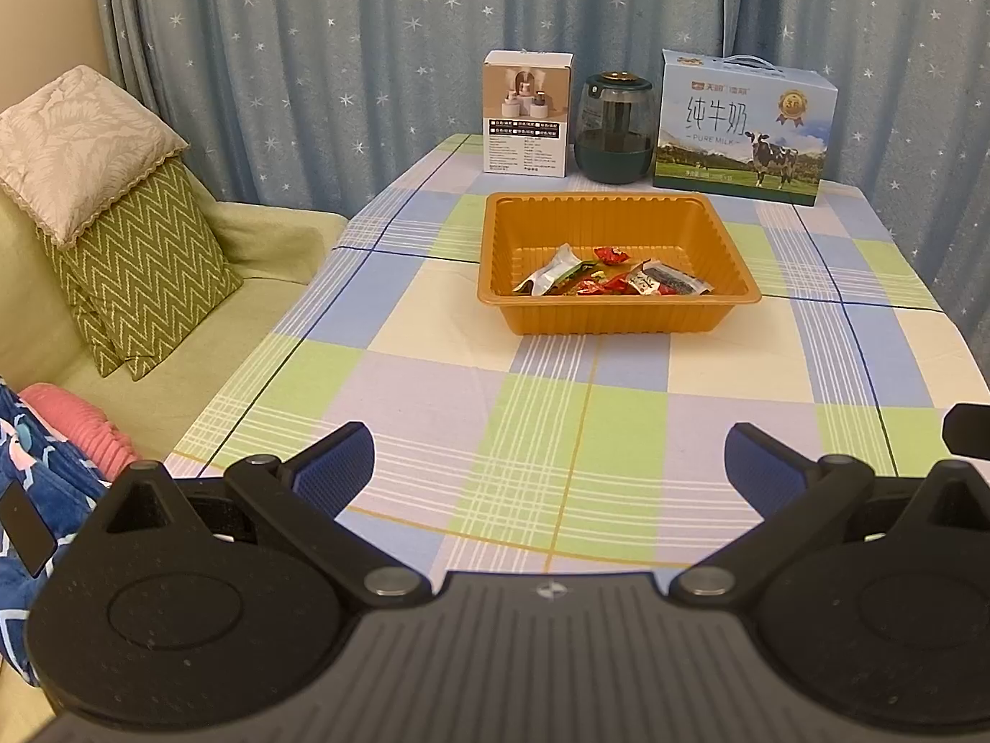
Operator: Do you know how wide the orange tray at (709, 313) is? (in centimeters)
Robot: I'd put it at 27.2 centimeters.
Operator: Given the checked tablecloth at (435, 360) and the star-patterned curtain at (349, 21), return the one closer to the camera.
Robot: The checked tablecloth, by the look of it.
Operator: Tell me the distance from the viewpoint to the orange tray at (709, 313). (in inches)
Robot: 20.3 inches from the camera.
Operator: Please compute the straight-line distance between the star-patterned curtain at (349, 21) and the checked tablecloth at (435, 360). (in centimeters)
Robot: Looks like 81.5 centimeters.
